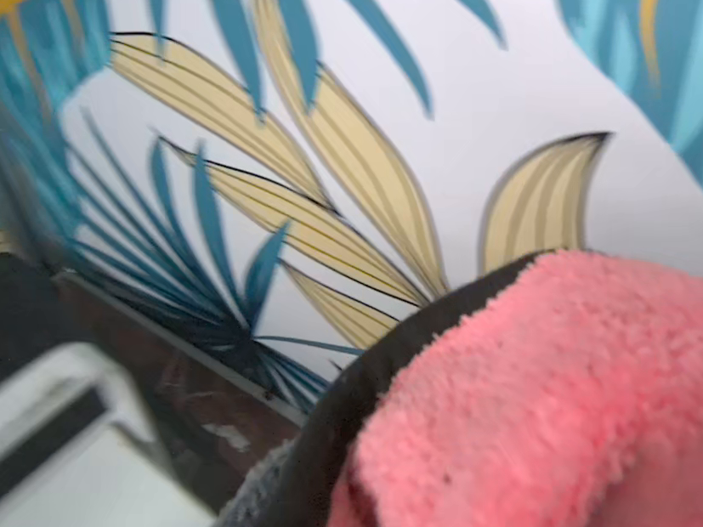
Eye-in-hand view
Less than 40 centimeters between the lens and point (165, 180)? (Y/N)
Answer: N.
